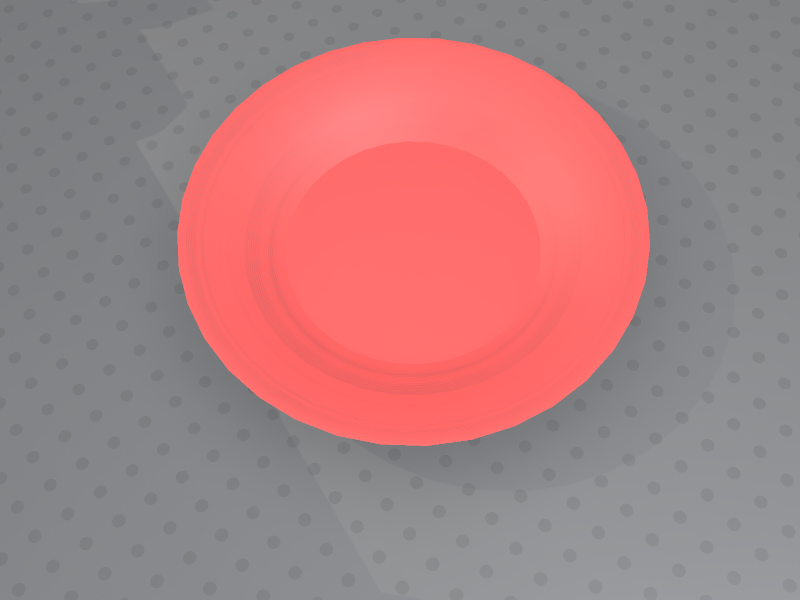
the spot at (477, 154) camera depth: 43.2 centimetres
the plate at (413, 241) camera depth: 41.4 centimetres
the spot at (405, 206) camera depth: 42.1 centimetres
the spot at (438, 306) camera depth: 40.1 centimetres
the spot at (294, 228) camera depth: 41.8 centimetres
